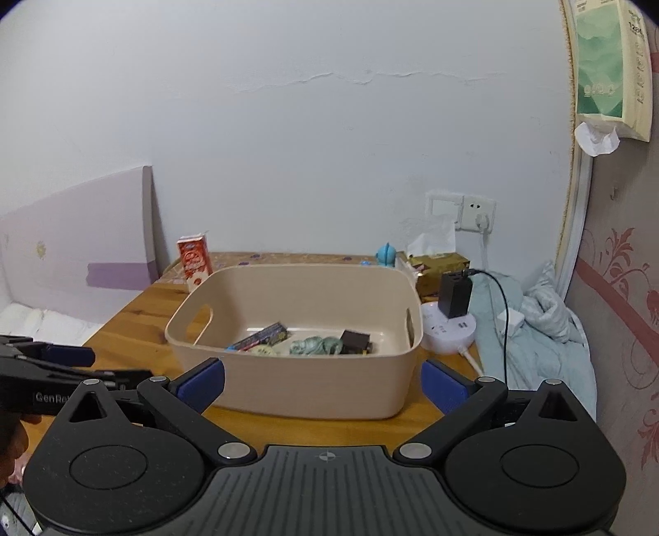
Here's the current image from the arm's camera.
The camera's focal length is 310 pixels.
**How far does the spot at x=105, y=114 sit from the spot at x=217, y=254 (millimeters)? A rough figure will do.**
655 millimeters

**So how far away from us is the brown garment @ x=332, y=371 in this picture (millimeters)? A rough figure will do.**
I can't find the brown garment in this picture.

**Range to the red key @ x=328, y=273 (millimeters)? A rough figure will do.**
I don't see the red key anywhere in the frame.

**Would you say the beige bin @ x=312, y=391 or the spot at x=306, y=275 is farther from the camera?**
The spot at x=306, y=275

